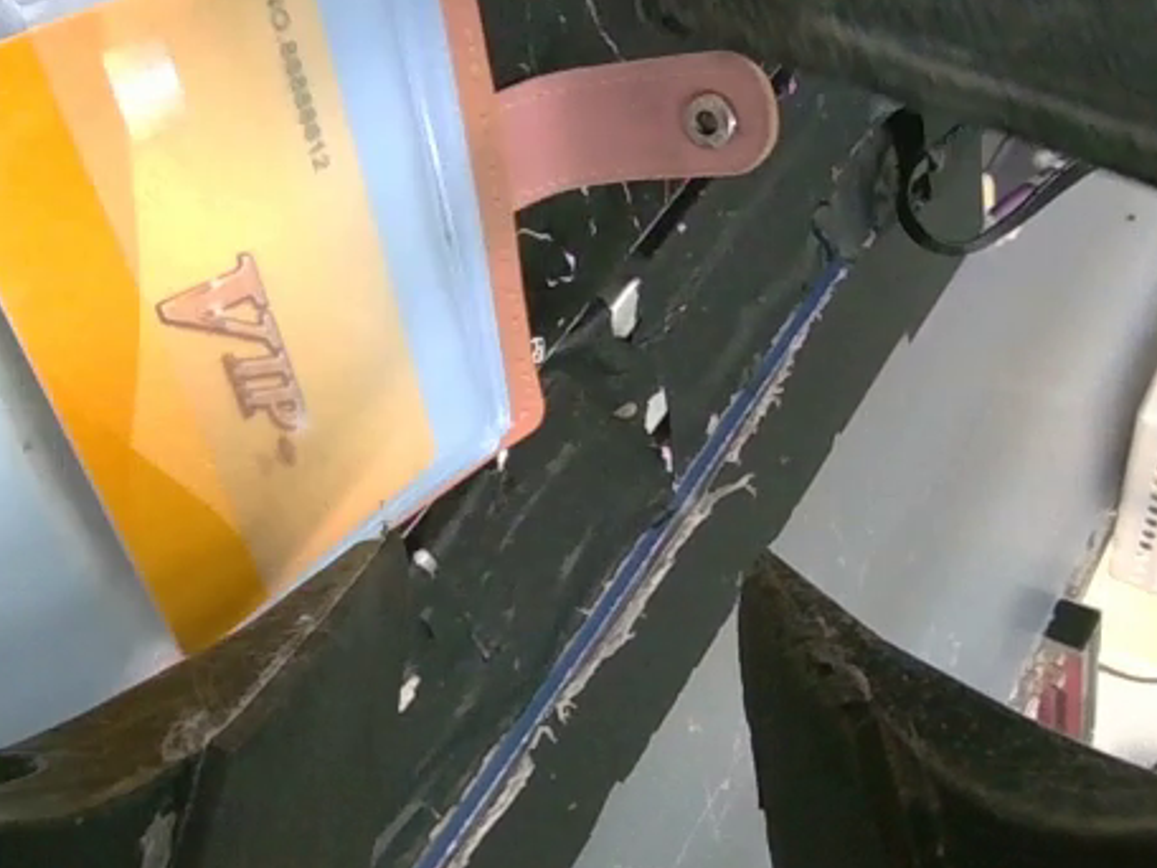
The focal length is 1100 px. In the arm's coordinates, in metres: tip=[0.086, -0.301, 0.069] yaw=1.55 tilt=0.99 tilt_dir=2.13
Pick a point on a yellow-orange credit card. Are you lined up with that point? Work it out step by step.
Yellow-orange credit card: pixel (133, 135)
Where the gripper would land, going straight down: (356, 486)
Offset right in the picture: about -0.029 m
Offset up in the picture: about 0.056 m
Picture right, in the arm's axes = (cos(yaw), sin(yaw)) = (cos(1.55), sin(1.55)) = (0.021, 1.000)
Picture up, in the arm's axes = (-sin(yaw), cos(yaw)) = (-1.000, 0.021)
Move = offset right * picture right + offset up * picture up = -0.029 * (0.021, 1.000) + 0.056 * (-1.000, 0.021) = (-0.057, -0.028) m
New position = tip + move = (0.086, -0.301) + (-0.057, -0.028) = (0.029, -0.329) m
Length of the move = sqrt((-0.057)^2 + (-0.028)^2) = 0.064 m
Lined up (within 0.02 m)? 0.064 >= 0.02, so no
